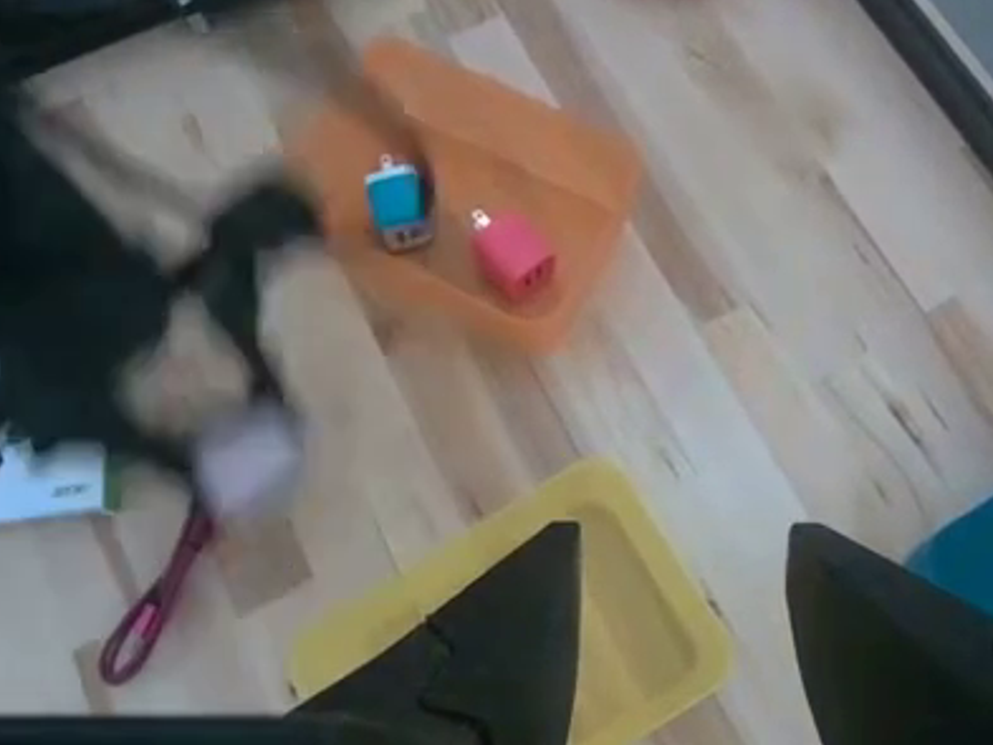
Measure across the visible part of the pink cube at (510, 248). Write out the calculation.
Physical span ≈ 4.1 cm
Endpoints: (484, 276), (532, 227)
Span in pixels = √((532 - 484)² + (276 - 227)²) = 69 px
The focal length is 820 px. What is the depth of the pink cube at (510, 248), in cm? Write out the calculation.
Distance = focal length · physical span / span in pixels = 820 · 4.1 / 69 = 48.7 cm
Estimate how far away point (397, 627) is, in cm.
45.1
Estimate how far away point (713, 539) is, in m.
0.47
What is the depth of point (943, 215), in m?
0.53
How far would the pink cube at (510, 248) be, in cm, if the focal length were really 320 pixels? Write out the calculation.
Distance = focal length · physical span / span in pixels = 320 · 4.1 / 69 = 19.0 cm
